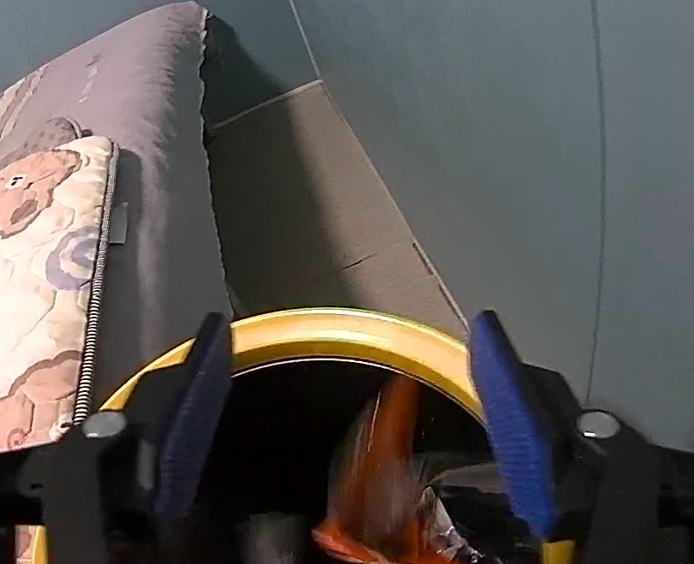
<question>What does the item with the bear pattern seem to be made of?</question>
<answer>Quilted fabric</answer>
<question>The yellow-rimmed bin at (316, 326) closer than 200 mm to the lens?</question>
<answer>Nope.</answer>
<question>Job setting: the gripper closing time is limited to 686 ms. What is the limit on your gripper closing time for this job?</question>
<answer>The gripper closing time is limited to 686 ms.</answer>
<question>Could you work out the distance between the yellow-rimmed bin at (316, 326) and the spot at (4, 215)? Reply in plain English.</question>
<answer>Approximately 501 mm.</answer>
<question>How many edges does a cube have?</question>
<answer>Twelve edges</answer>
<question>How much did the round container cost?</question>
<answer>Can't tell from the photo</answer>
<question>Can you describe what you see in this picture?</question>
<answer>Your two blue-padded gripper fingers are over a dark round container with a yellow rim, with a blurry orange-red item inside it and grey and bear-patterned fabric items to the left.</answer>
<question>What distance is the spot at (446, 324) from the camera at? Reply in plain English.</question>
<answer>Approximately 917 mm.</answer>
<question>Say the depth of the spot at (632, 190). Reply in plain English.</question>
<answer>Looks like 224 mm.</answer>
